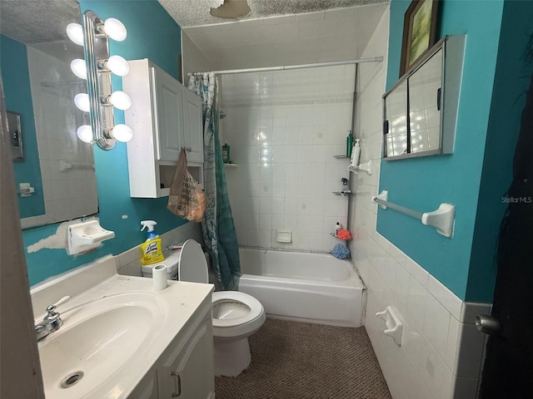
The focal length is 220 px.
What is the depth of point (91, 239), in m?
0.992
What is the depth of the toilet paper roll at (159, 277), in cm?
100.5
